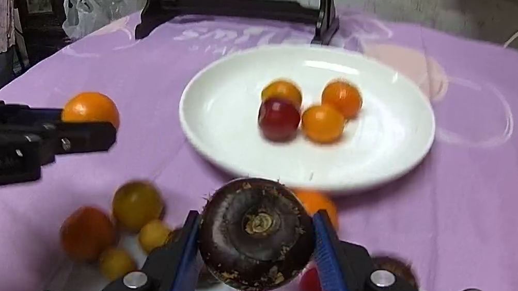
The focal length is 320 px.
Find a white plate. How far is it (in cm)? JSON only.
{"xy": [389, 138], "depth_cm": 29.7}
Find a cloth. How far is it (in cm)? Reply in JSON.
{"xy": [512, 210], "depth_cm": 21.1}
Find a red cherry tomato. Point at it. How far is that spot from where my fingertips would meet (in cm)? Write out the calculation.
Where the fingertips would meet: at (263, 226), depth ≈ 12.9 cm
Red cherry tomato: at (280, 117), depth ≈ 28.0 cm
Ahead = object depth − fingertip depth = 28.0 − 12.9 = 15.1 cm
Right of the fingertips ≈ 1.6 cm
Down from the fingertips ≈ -5.6 cm
Total distance = √(ahead² + right² + down²) = √(15.1² + 1.6² + (-5.6)²) = 16.2 cm
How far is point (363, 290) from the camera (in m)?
0.072
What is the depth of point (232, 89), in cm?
36.9
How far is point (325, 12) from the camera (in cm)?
45.7
